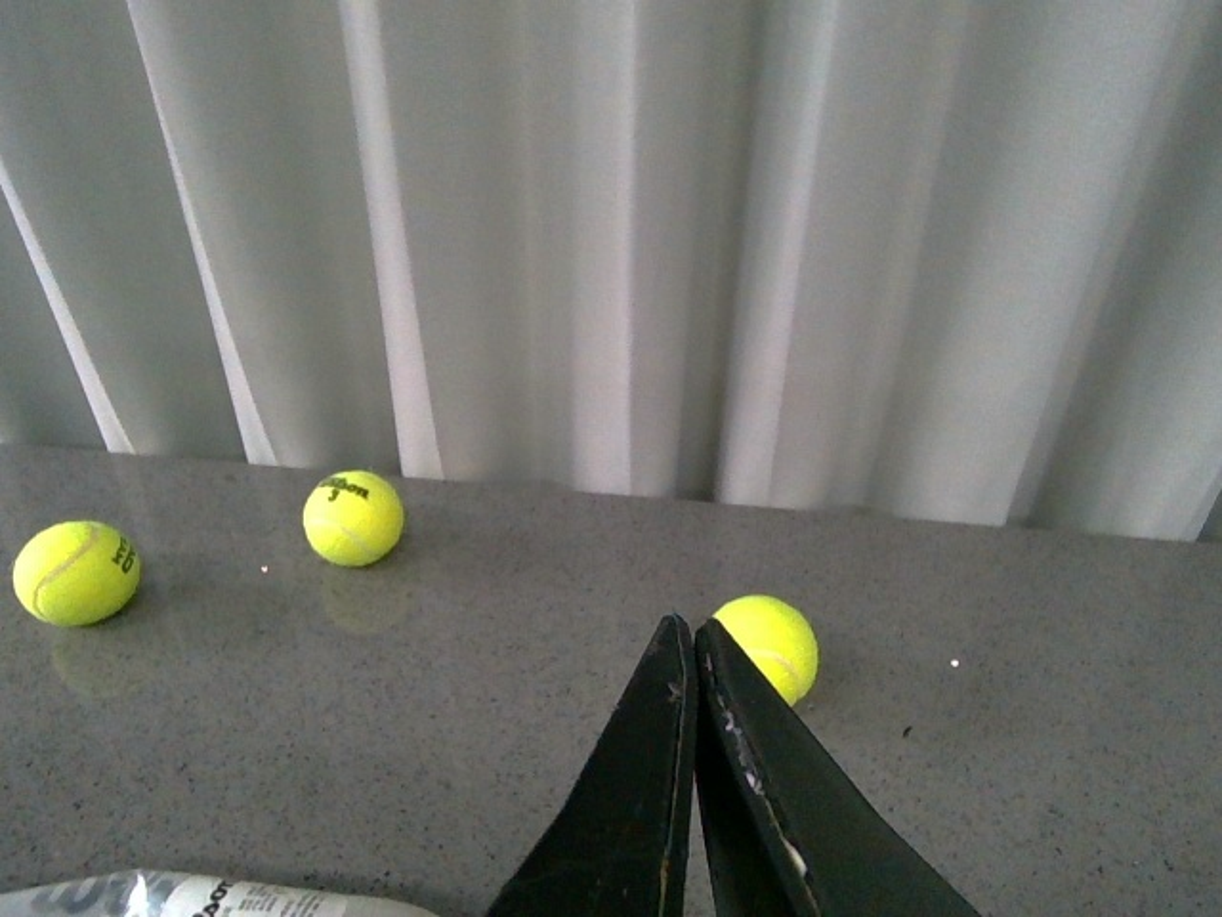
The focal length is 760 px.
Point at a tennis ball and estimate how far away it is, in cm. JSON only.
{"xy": [79, 568], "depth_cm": 47.8}
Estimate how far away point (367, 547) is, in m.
0.541
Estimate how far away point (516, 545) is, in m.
0.593
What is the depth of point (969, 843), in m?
0.382
